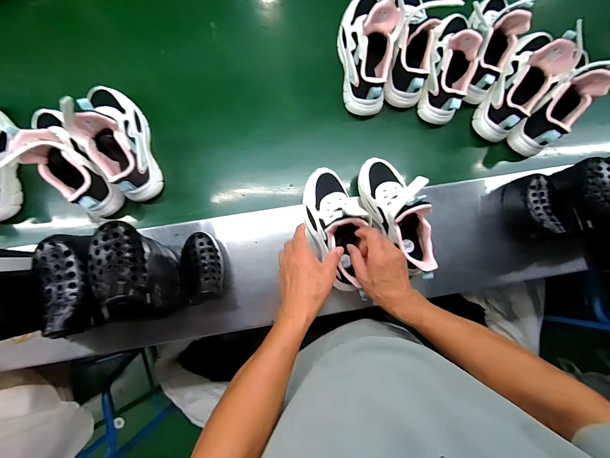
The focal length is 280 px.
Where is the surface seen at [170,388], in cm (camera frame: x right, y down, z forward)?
(-49.6, 58.8, 104.7)

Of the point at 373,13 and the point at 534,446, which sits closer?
the point at 534,446

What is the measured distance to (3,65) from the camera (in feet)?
1.984

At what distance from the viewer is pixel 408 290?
442 millimetres

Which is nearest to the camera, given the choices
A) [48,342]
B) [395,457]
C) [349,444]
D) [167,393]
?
[395,457]

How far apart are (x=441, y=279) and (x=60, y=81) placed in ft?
3.045

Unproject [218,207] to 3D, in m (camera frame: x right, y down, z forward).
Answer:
(-0.193, -0.047, 0.631)

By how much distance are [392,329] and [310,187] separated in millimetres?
304

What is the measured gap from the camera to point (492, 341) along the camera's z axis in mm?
358

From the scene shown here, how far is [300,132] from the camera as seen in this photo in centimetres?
66.4

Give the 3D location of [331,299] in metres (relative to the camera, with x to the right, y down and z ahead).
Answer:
(0.066, 0.177, 0.712)

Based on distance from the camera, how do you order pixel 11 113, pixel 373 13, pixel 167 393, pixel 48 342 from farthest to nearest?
pixel 167 393
pixel 48 342
pixel 11 113
pixel 373 13

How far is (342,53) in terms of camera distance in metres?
0.632

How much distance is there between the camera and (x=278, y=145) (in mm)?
667

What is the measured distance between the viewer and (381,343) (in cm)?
37.0

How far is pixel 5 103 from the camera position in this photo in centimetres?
60.5

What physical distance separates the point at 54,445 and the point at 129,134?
0.746 metres

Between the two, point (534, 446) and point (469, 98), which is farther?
point (469, 98)

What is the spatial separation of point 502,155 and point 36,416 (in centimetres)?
125.0

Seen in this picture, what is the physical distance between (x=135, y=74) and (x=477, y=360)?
0.820 metres

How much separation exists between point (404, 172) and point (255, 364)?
1.847ft

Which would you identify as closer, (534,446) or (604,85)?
(534,446)

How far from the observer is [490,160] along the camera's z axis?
72.7 centimetres
